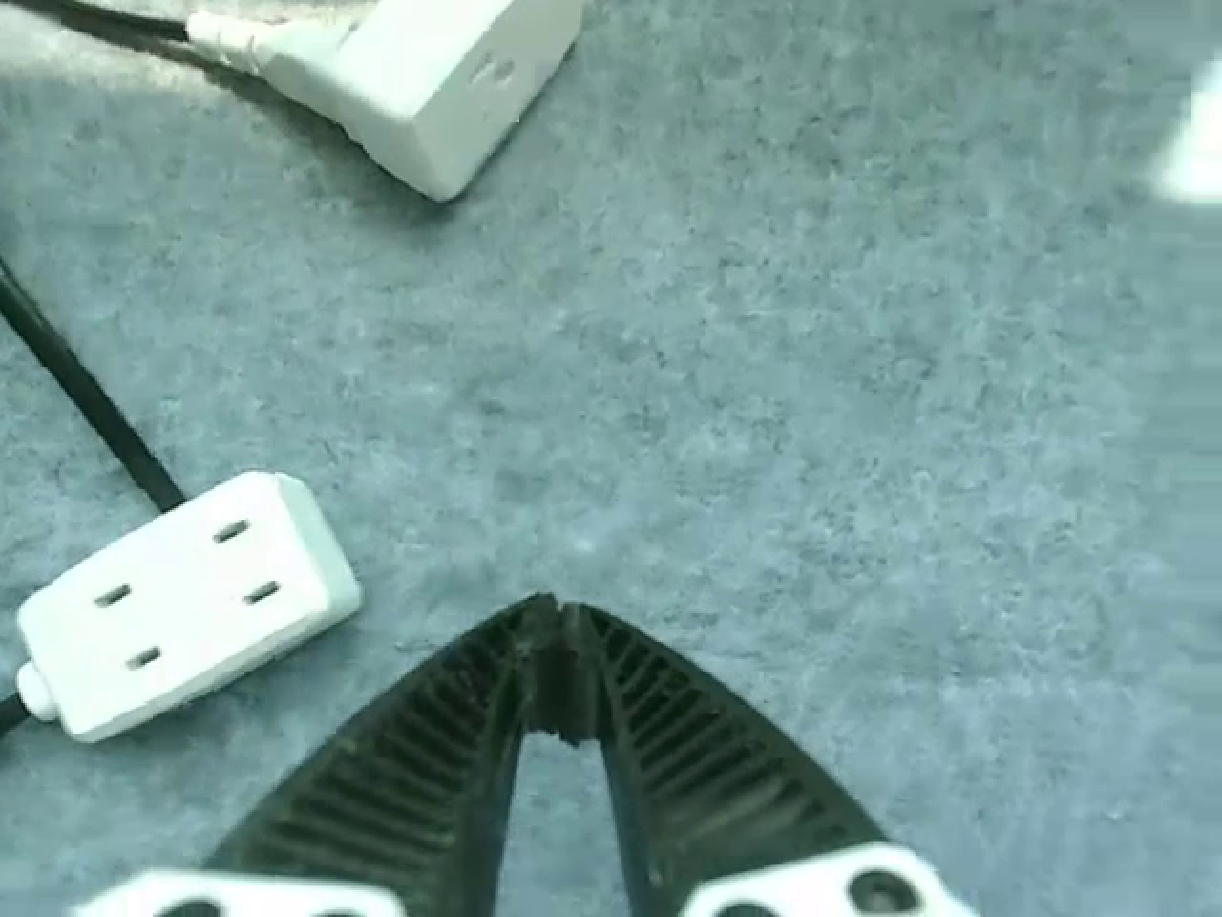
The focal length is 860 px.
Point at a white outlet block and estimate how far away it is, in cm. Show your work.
Pixel: (182, 602)
Edges: (132, 532), (216, 688)
Apparent size = √((216 - 132)² + (688 - 532)²) = 177 px
Physical size ≈ 3.0 cm
Depth = focal length · physical size / apparent size = 860 · 3.0 / 177 = 14.6 cm
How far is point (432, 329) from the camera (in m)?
0.171
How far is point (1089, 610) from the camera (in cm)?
16.9
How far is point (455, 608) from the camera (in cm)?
16.7
